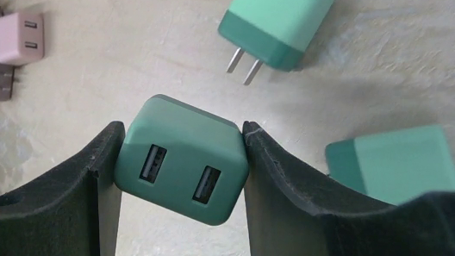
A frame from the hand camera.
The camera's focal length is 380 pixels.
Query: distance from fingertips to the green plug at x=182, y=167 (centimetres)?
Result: 4
